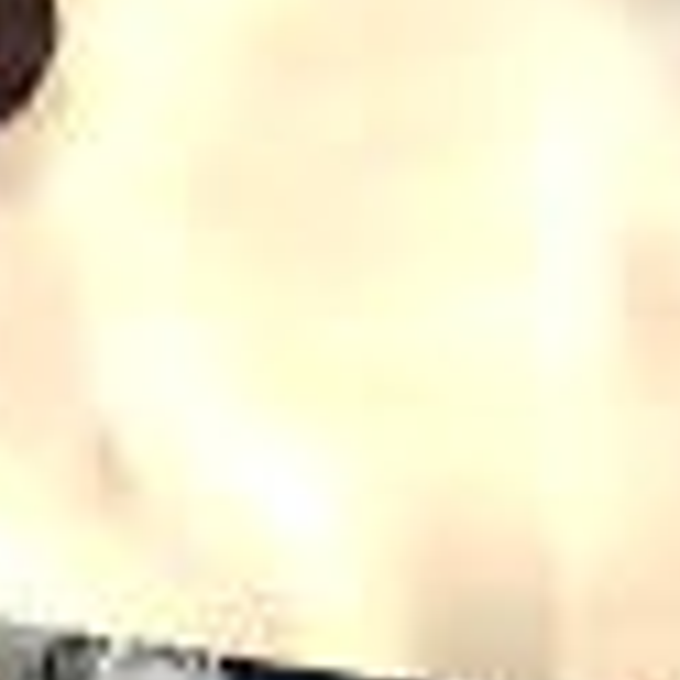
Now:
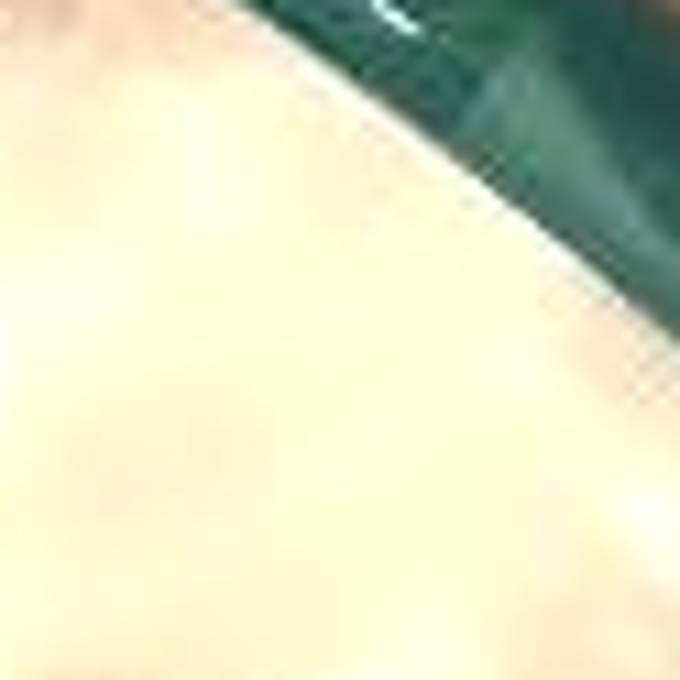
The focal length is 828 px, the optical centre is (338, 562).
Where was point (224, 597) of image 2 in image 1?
[409, 120]
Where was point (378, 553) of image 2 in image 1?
[540, 108]
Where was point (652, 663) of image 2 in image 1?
out of view
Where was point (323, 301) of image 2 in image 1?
out of view
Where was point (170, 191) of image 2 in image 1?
out of view
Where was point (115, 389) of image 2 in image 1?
out of view
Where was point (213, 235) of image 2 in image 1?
out of view
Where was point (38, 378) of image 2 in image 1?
out of view
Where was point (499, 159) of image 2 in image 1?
out of view
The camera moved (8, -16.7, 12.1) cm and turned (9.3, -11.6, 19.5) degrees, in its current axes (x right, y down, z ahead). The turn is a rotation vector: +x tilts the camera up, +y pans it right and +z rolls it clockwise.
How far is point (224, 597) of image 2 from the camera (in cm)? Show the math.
In image 1: (409, 120)
Lens distortion: too large to triangulate
Depth by eye: about 25.2 cm
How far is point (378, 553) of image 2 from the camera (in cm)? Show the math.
In image 1: (540, 108)
Lens distortion: too large to triangulate
Depth by eye: about 21.0 cm
